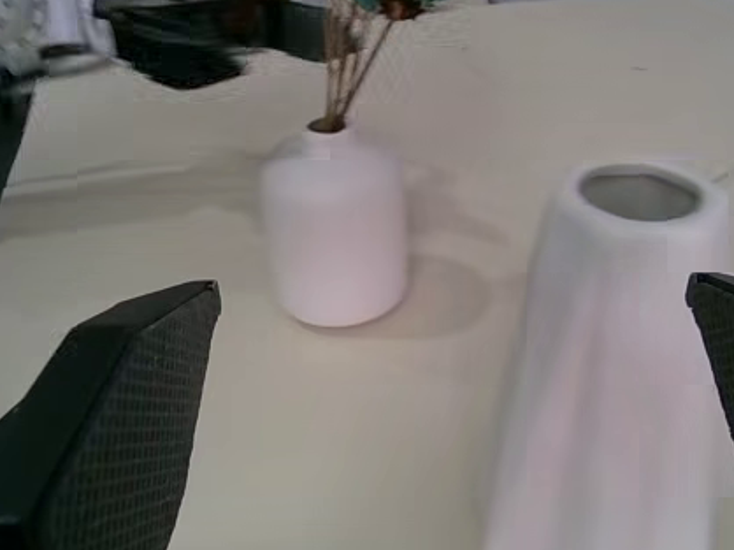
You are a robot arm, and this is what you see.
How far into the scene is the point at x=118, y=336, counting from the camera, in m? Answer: 0.075 meters
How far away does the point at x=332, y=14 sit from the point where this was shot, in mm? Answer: 296 millimeters
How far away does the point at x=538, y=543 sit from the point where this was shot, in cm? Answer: 21.4 centimeters
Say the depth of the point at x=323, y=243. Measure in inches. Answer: 12.6 inches
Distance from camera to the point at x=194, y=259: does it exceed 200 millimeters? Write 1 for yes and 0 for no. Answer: 1
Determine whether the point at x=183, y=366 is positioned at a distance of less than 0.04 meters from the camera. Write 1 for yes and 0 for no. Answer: 0
